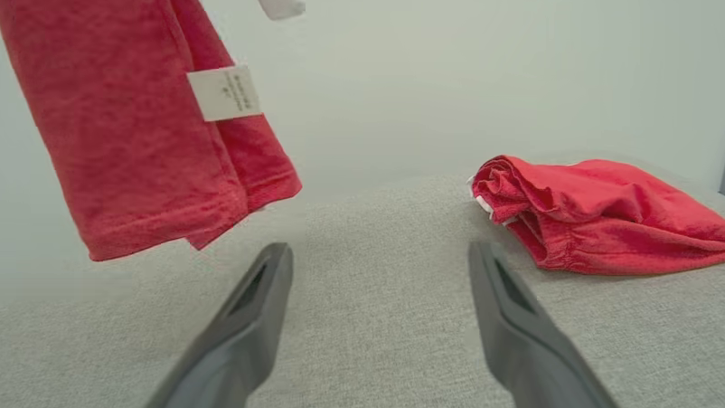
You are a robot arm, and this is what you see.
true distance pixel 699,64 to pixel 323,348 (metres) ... 0.881
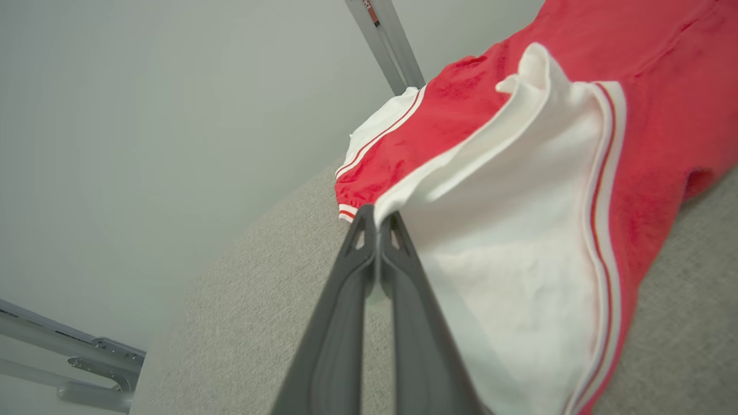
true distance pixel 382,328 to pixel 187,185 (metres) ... 0.595
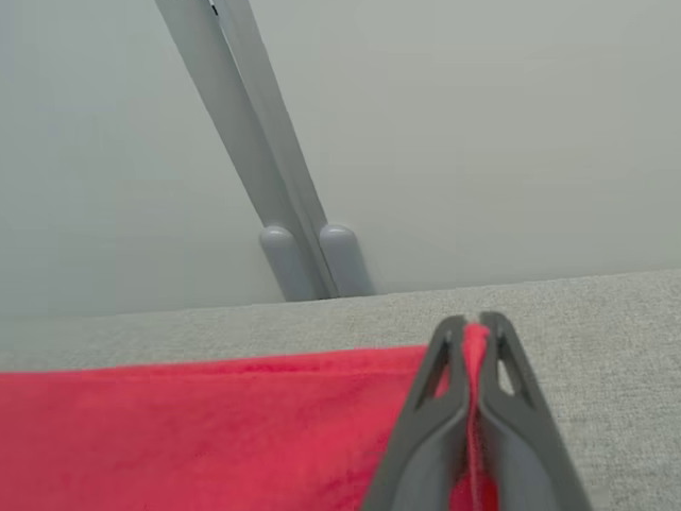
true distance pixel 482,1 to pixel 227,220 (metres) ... 0.350
